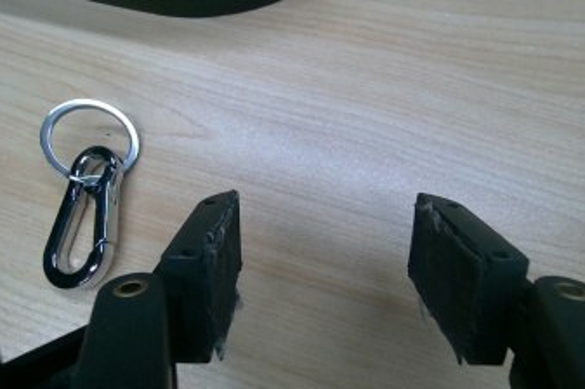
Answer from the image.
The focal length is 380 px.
What's the overall length of the carabiner? No need to be exact.
Answer: roughly 5 centimeters
Can you tell how far the carabiner is from the camera? No need to be exact.
Answer: roughly 12 centimeters
